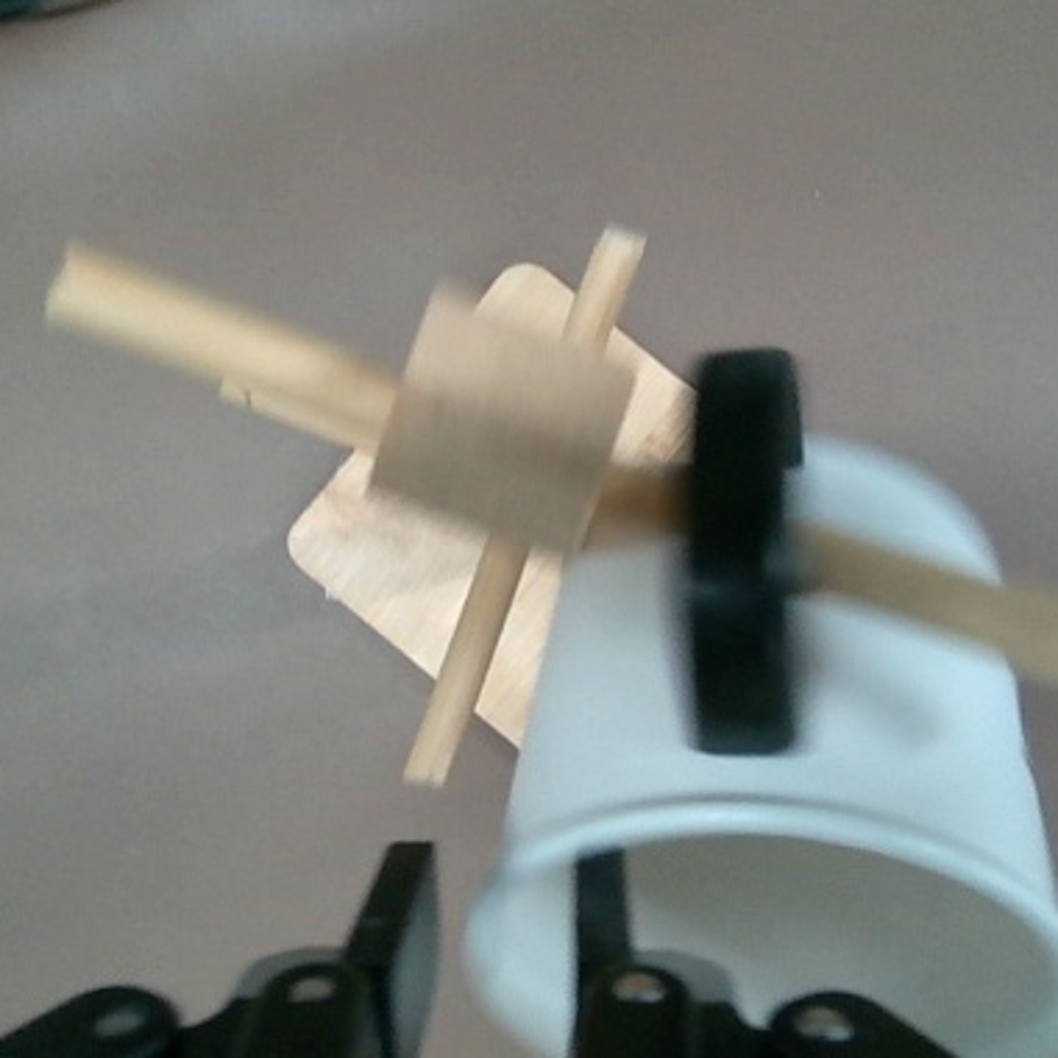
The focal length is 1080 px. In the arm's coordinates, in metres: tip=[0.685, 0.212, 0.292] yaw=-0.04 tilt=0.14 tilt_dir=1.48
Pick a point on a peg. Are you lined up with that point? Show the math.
Peg: pixel (1037, 633)
Going straight down, the gripper lands at: (504, 923)
Offset right in the image ≈ 0.071 m
Offset up in the image ≈ 0.047 m
Image right, in the arm's axes = (cos(yaw), sin(yaw)) = (cos(-0.04), sin(-0.04)) = (0.999, -0.040)
Image up, in the arm's axes = (-sin(yaw), cos(yaw)) = (0.040, 0.999)
Move = offset right * image right + offset up * image up = 0.071 * (0.999, -0.040) + 0.047 * (0.040, 0.999) = (0.073, 0.044) m
Target = tip + move = (0.685, 0.212) + (0.073, 0.044) = (0.758, 0.256) m
Length of the move = sqrt(0.073^2 + 0.044^2) = 0.085 m
Lined up (within 0.02 m)? 0.085 >= 0.02, so no
